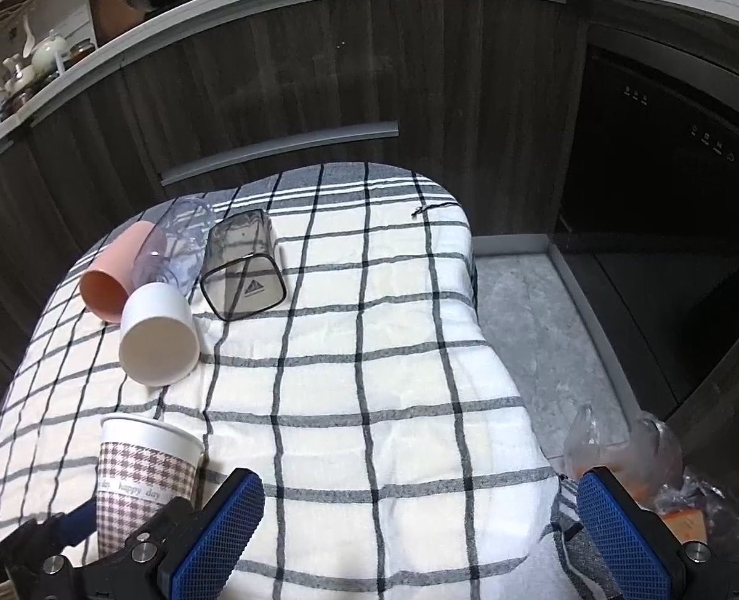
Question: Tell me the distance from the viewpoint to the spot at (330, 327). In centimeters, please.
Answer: about 29.6 centimetres

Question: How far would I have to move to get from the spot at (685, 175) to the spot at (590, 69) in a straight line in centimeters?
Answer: about 36.0 centimetres

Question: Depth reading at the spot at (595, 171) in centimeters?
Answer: about 67.2 centimetres

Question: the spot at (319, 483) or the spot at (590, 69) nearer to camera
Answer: the spot at (319, 483)

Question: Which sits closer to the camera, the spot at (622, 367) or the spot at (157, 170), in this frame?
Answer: the spot at (622, 367)

